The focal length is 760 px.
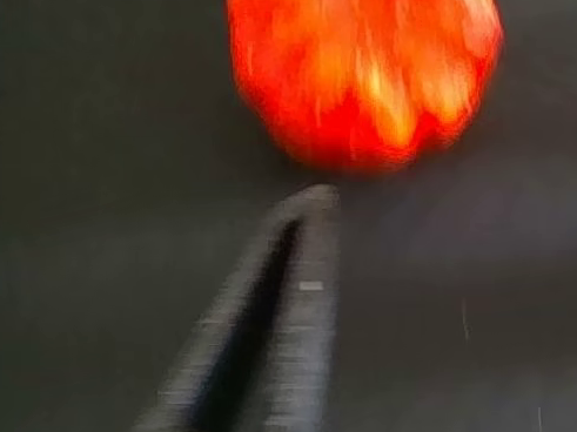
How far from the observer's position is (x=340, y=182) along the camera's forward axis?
0.253 m

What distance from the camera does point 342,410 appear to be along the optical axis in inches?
8.75

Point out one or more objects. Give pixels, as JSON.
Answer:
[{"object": "black tray", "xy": [51, 252]}]

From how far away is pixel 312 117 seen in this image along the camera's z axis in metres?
0.220

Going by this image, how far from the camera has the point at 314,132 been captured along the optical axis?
0.224m
